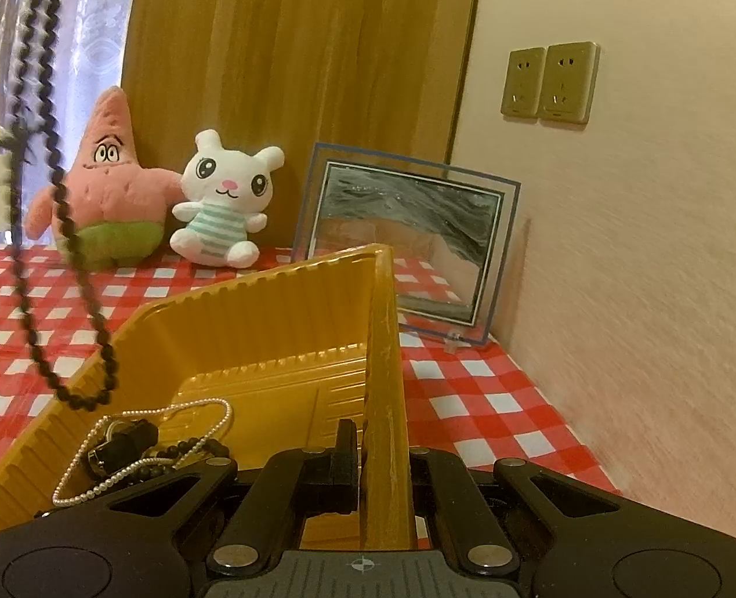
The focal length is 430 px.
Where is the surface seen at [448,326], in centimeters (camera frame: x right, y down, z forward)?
(8.2, 2.8, 43.5)

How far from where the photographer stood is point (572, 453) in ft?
0.974

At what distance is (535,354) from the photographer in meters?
0.406

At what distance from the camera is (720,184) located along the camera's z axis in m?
0.203

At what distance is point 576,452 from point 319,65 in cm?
55.5

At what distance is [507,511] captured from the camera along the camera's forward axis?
76 mm

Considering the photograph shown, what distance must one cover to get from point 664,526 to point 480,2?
68.7cm

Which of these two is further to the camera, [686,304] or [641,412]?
[641,412]

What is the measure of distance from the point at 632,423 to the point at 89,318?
478 mm

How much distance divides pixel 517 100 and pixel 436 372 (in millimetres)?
323

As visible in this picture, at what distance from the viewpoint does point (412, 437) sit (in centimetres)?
30.4

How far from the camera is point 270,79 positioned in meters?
0.534

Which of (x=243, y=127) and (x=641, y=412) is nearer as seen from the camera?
(x=641, y=412)

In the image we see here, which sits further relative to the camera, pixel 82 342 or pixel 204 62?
pixel 204 62

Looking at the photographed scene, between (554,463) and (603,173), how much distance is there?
24.0 centimetres

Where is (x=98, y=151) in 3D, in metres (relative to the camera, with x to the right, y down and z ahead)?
(-0.345, -0.197, 0.459)

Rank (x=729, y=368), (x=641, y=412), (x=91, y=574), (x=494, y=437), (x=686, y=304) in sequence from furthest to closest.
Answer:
(x=494, y=437), (x=641, y=412), (x=686, y=304), (x=729, y=368), (x=91, y=574)

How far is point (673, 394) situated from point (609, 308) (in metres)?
0.094

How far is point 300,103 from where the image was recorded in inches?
21.97

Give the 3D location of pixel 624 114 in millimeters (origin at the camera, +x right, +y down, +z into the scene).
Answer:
(209, -155, 289)

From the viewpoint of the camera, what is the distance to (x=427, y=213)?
423 millimetres

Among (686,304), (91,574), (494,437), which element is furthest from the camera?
(494,437)

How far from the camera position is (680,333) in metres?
0.236
